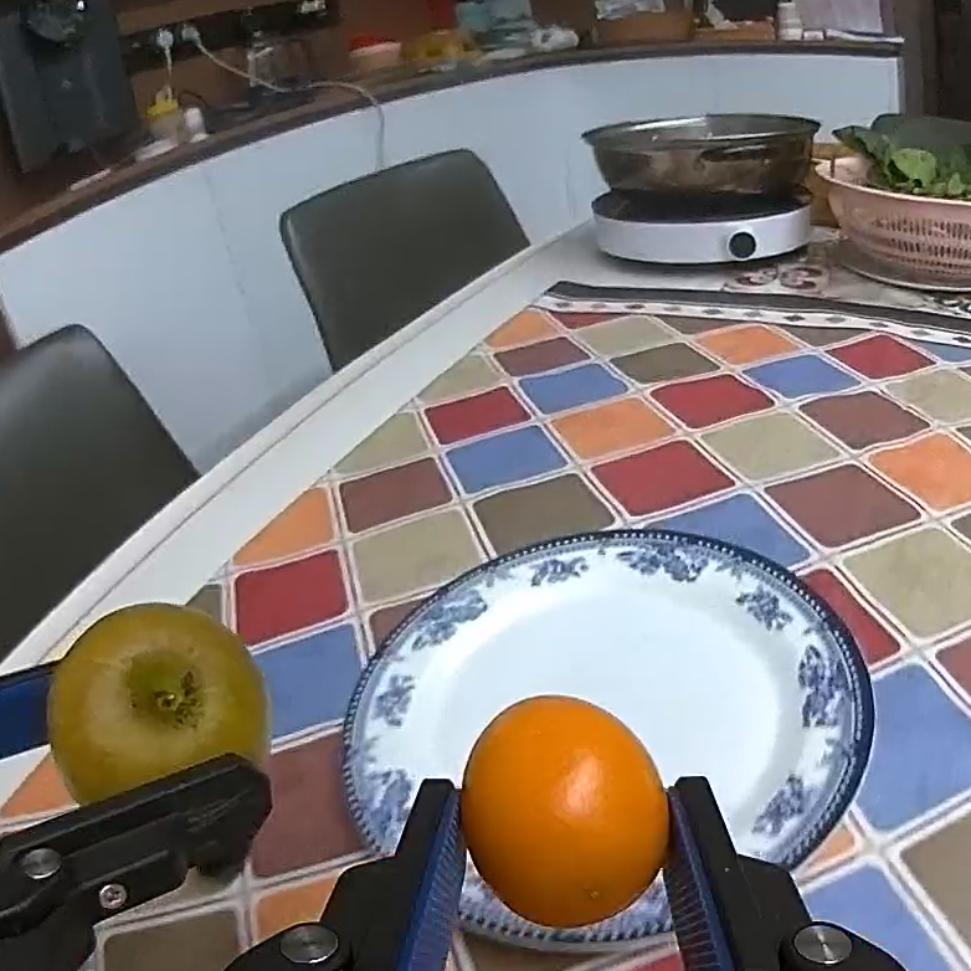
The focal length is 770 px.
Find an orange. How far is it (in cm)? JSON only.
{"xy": [565, 827], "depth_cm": 10.2}
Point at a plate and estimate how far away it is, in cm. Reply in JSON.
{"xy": [677, 659], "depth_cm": 33.4}
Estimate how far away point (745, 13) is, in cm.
154.2
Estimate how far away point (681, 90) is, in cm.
160.8
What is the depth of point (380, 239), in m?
0.879
